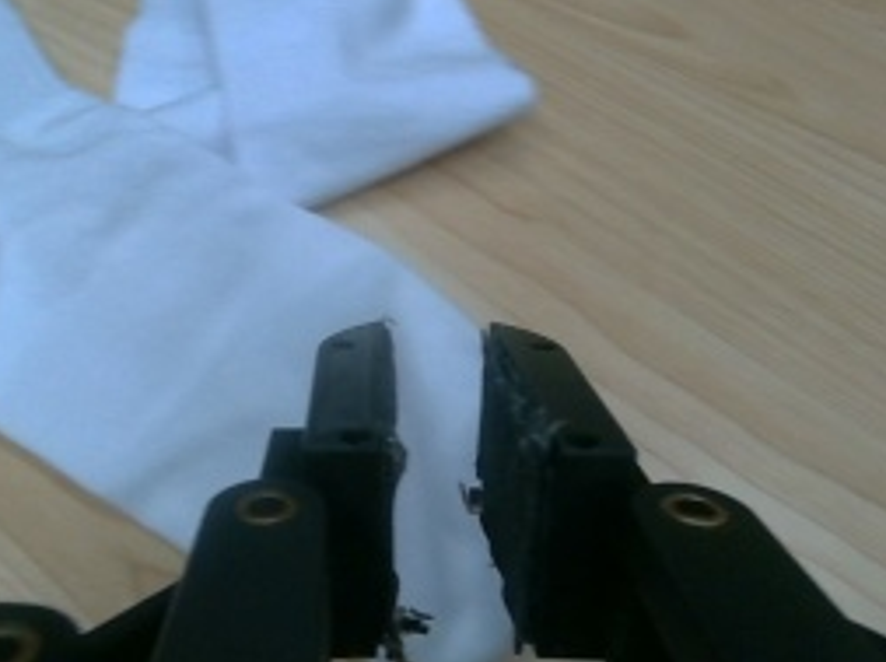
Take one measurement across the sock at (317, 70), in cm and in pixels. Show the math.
Real span ~ 10.7 cm
Edge pixels: (120, 70), (520, 70)
Span in pixels = 520 - 120 = 400 px
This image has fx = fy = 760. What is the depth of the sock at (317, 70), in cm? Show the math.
Distance from the camera = focal length * real span / span in pixels = 760 * 10.7 / 400 = 20.3 cm
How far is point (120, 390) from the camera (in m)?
0.166
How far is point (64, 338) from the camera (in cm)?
16.9
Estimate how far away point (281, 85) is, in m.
0.187
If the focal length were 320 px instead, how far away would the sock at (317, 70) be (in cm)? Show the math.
Distance from the camera = focal length * real span / span in pixels = 320 * 10.7 / 400 = 8.6 cm
